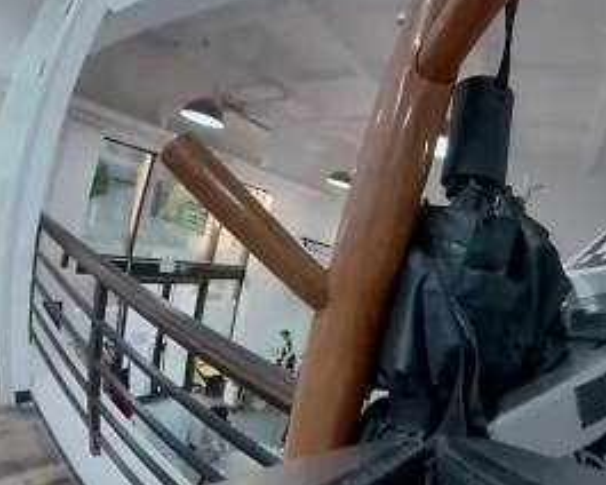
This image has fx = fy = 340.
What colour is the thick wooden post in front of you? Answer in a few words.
Glossy reddish brown
Depth to point x=364, y=465, please. Use cm. Roughly is fine. Answer in a sentence.
That's 8cm.
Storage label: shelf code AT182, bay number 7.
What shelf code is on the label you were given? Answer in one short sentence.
The shelf code is AT182.
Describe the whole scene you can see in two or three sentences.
A glossy wooden stand with angled pegs fills the foreground, with a folded black umbrella hanging beside it. Behind it, a dark railing overlooks a lower floor with tall windows and glass doors. The walls and ceiling are pale, and lamps hang from above.
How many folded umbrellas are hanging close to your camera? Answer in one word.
One
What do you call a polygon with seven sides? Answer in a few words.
A heptagon
